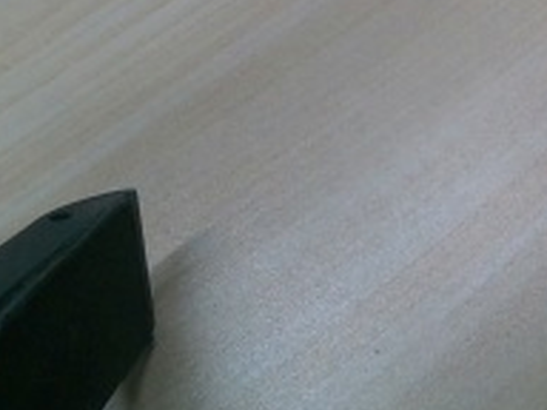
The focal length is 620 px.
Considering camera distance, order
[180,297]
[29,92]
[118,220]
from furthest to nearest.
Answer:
[29,92] → [180,297] → [118,220]

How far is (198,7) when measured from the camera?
13.3 centimetres

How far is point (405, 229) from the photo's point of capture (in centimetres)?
10.5

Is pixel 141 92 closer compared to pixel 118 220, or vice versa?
pixel 118 220

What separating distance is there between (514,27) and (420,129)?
1.24 inches

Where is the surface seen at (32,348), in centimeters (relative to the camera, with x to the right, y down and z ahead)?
(-2.4, 1.4, 6.8)

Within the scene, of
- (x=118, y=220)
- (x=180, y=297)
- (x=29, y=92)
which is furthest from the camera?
(x=29, y=92)

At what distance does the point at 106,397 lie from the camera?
82mm

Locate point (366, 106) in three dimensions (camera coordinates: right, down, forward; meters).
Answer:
(0.018, -0.019, 0.116)

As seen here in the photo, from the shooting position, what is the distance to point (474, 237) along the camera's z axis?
10.3 centimetres

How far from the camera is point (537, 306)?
96 millimetres

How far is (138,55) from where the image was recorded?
129 millimetres

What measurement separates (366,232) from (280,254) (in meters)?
0.01

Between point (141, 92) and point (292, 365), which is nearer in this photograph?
point (292, 365)

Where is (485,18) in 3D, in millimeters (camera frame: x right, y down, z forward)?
(44, -39, 120)

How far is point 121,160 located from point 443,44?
6.6 centimetres

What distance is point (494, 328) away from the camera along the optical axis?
0.10 metres

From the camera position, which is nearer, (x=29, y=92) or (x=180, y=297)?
(x=180, y=297)

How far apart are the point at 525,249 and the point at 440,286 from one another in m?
0.02

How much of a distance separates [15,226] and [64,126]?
21 millimetres

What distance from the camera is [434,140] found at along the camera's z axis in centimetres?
11.1

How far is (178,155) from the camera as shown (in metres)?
0.12
